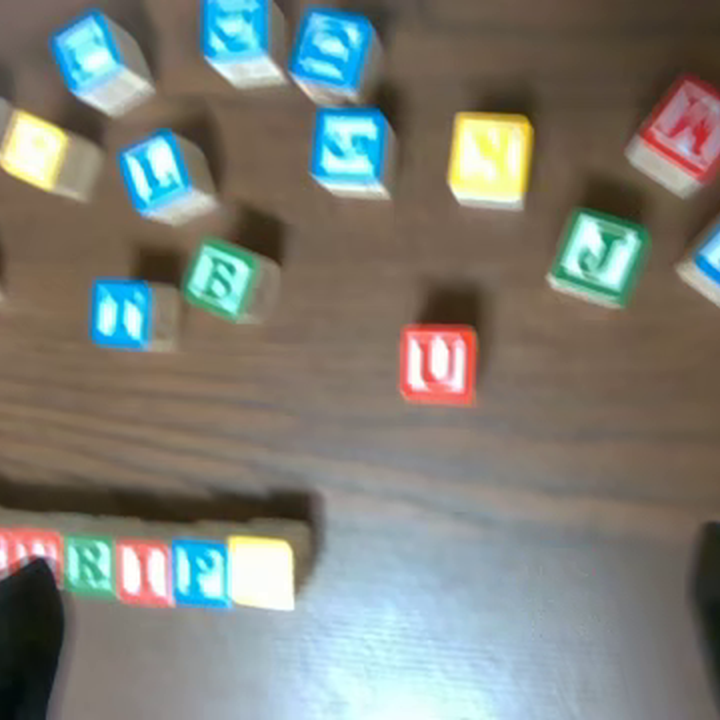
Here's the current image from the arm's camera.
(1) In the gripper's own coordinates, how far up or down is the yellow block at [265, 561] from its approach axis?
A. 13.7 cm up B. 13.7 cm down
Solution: B.
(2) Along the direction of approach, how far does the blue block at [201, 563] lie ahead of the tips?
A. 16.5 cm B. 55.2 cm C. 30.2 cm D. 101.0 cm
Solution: A.
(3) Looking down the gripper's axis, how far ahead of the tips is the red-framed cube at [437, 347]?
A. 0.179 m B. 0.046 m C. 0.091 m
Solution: A.
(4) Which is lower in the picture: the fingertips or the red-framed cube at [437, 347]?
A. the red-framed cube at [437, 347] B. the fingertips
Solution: B.
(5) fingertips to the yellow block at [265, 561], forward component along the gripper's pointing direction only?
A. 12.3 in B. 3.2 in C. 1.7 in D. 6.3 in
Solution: D.
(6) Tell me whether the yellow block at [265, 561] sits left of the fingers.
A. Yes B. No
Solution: A.
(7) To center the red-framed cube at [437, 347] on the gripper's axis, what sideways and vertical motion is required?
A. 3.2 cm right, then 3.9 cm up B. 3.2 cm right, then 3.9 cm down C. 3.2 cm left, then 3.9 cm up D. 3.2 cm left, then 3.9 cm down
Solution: B.
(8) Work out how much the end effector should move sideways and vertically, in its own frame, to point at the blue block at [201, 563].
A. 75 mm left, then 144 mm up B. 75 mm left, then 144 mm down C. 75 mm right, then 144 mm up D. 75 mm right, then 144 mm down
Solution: B.
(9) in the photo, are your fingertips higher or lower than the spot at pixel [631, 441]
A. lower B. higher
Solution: A.
